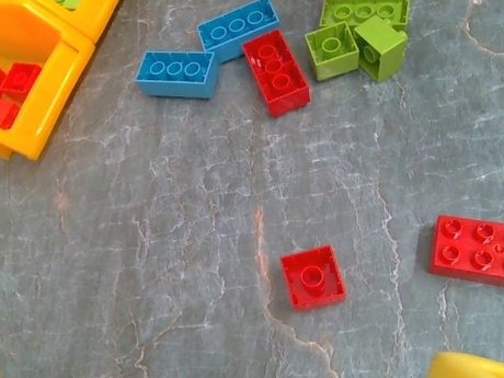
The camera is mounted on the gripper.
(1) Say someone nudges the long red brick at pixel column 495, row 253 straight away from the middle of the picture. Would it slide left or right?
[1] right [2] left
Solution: [1] right
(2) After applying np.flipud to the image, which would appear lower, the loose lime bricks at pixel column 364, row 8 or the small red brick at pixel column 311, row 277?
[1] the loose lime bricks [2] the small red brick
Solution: [1] the loose lime bricks
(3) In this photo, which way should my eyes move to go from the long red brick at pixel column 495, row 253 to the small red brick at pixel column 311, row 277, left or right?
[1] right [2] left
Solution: [2] left
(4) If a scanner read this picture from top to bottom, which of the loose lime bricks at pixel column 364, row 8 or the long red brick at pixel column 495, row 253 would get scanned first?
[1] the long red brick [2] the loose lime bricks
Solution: [2] the loose lime bricks
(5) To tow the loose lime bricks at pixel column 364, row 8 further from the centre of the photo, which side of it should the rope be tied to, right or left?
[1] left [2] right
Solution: [2] right
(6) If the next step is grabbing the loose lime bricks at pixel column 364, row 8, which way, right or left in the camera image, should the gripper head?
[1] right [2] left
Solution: [1] right
